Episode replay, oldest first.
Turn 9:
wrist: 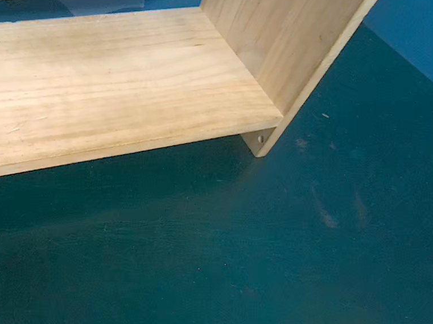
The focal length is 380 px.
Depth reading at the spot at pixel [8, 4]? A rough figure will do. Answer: Close to 0.45 m.
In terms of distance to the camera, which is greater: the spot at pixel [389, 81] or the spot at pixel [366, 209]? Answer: The spot at pixel [389, 81] sits farther back.
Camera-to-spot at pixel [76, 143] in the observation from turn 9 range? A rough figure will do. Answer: The depth is 0.33 m.
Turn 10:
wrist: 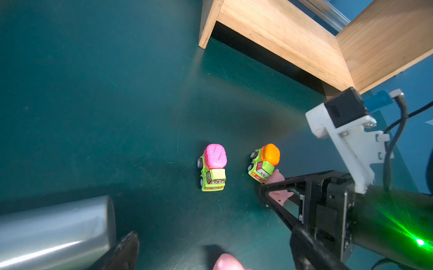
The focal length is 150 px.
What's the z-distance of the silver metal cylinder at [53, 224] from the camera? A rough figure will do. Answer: 0.10 m.
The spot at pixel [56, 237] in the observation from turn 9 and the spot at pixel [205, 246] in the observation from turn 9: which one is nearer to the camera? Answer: Should be the spot at pixel [56, 237] in the observation from turn 9.
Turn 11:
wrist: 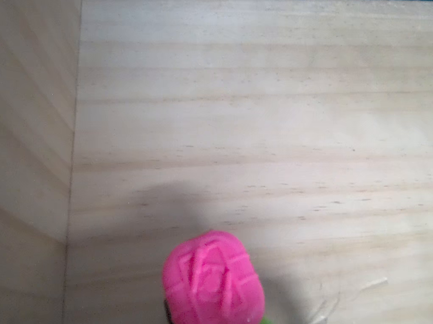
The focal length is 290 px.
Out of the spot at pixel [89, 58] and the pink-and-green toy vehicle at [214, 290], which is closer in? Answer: The pink-and-green toy vehicle at [214, 290] is nearer.
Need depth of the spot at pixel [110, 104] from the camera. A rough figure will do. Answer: The depth is 0.14 m.
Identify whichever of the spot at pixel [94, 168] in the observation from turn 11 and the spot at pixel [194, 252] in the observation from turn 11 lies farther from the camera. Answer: The farther one is the spot at pixel [94, 168] in the observation from turn 11.
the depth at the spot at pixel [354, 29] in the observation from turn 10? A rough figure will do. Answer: 0.39 m, roughly.
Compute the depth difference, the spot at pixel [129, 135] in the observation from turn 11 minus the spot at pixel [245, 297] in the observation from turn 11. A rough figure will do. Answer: Estimated 0.05 m.
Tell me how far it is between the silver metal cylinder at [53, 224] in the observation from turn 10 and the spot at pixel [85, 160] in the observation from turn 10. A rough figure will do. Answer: Just about 0.07 m.
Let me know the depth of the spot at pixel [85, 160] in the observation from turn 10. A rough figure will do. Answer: 0.15 m or so.
